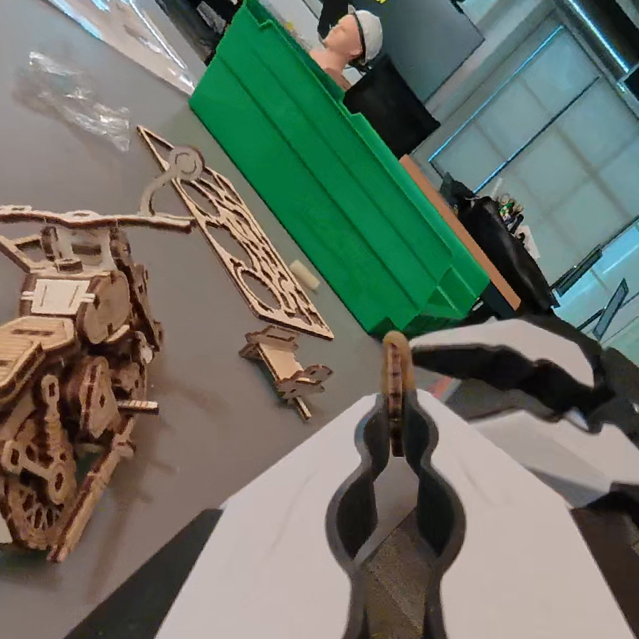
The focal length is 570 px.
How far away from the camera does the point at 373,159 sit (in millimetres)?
511

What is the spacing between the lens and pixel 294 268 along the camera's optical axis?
0.480m

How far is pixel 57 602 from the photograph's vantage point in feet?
0.470

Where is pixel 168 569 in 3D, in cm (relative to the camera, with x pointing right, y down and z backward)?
(-2.2, 3.7, -8.1)

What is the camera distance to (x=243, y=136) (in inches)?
22.49

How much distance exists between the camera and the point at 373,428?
0.384 ft

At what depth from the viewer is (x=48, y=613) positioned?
0.139 m

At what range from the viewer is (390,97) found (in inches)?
132.54

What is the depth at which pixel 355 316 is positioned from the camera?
525mm

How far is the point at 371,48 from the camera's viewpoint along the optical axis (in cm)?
349.1
